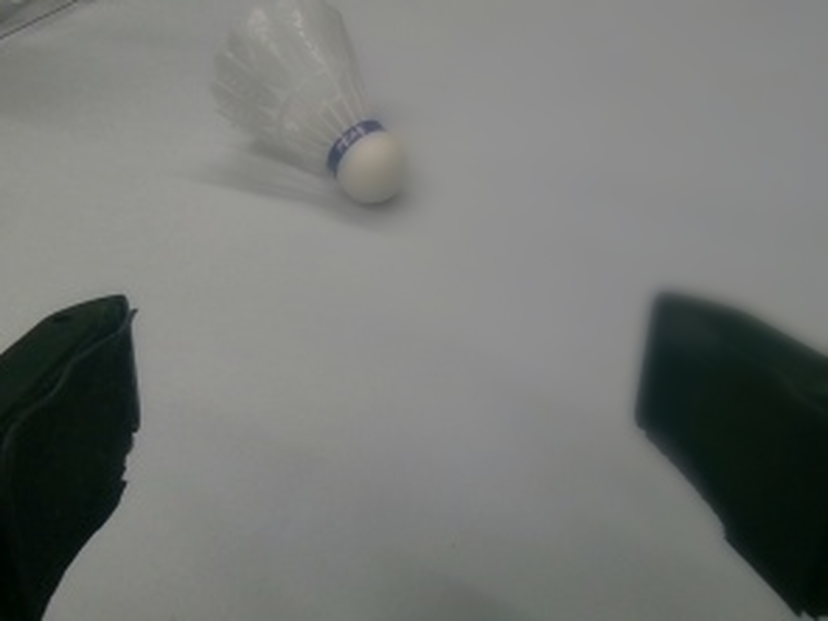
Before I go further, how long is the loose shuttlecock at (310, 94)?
The longest side of the loose shuttlecock at (310, 94) is approximately 7.4 centimetres.
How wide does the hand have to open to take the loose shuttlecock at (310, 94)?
The loose shuttlecock at (310, 94) measures 4.7 centimetres across.
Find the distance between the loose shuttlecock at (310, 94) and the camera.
The distance between the lens and the loose shuttlecock at (310, 94) is 22.0 centimetres.
